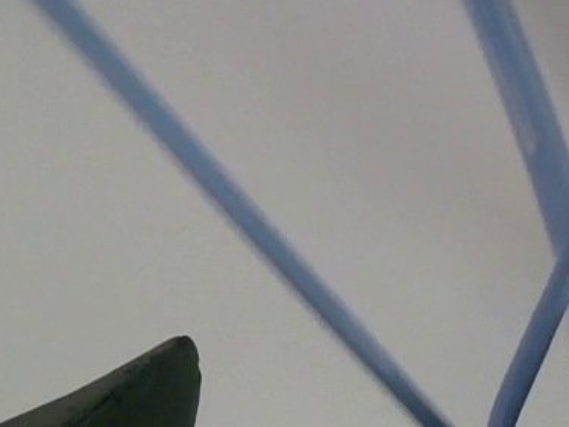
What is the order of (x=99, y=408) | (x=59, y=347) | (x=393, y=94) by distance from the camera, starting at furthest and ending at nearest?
1. (x=393, y=94)
2. (x=59, y=347)
3. (x=99, y=408)

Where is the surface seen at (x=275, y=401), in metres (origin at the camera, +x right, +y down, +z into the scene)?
(-0.004, 0.100, 0.346)

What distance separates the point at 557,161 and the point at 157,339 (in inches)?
9.66

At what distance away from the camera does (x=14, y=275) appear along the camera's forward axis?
34.0 cm

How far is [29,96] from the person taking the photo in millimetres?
346

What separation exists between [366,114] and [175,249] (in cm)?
12.4

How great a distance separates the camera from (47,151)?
0.345 metres

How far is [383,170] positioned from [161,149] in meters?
0.116

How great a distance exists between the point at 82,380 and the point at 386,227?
174mm

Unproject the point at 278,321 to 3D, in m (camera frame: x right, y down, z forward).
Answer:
(-0.002, 0.058, 0.349)

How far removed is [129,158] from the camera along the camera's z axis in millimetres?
348

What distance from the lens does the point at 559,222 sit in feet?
1.203

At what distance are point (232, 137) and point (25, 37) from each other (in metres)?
0.107

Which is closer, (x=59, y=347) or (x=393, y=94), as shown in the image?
(x=59, y=347)

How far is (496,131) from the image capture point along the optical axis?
366 mm

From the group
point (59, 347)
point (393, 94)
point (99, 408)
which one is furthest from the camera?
point (393, 94)

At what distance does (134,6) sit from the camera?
0.352 m

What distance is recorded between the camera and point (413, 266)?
1.171 feet

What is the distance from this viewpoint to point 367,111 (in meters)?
0.360

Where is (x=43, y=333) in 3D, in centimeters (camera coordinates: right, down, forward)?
(-11.6, 6.0, 33.9)

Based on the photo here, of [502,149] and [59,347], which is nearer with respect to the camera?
[59,347]

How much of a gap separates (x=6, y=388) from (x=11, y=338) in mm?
24
